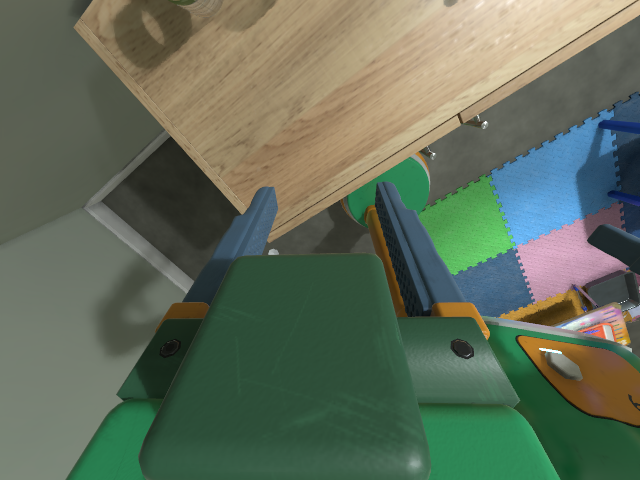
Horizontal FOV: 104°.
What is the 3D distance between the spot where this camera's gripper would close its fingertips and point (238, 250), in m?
0.077

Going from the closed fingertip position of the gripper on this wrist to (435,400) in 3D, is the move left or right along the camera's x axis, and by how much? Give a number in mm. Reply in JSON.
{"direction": "right", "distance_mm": 18}

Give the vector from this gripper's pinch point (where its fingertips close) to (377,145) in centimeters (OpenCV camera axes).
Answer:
(9.1, -12.7, 24.8)

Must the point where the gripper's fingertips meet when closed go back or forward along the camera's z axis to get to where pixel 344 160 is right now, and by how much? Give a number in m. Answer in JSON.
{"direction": "forward", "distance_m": 0.262}

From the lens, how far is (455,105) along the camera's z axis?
0.382 m

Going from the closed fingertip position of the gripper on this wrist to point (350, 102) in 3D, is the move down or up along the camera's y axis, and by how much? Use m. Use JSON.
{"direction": "up", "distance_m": 0.181}

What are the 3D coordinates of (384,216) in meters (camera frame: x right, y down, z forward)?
(0.035, -0.013, 0.136)

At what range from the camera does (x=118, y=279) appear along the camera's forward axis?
125.0 cm

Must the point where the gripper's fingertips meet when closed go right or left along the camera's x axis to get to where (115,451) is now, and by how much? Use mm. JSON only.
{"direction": "left", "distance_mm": 39}

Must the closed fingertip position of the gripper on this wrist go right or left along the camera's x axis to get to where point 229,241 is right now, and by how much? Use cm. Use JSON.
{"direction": "left", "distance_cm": 4.4}

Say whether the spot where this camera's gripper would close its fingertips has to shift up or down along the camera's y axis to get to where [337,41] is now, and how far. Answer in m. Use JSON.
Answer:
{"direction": "up", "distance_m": 0.245}

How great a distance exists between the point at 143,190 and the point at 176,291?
0.594m

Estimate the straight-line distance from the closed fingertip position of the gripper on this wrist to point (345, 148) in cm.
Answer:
28.3

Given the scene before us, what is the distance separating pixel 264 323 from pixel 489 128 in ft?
4.650

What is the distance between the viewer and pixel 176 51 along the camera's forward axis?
359 mm

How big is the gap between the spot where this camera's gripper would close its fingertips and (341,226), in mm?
1227

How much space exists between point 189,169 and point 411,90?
46.66 inches

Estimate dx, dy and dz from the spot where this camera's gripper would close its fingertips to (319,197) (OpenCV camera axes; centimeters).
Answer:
(-0.5, -4.9, 29.7)

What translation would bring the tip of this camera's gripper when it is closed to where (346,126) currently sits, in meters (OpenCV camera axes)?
(0.039, -0.152, 0.235)

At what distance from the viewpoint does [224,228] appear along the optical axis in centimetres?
141.6
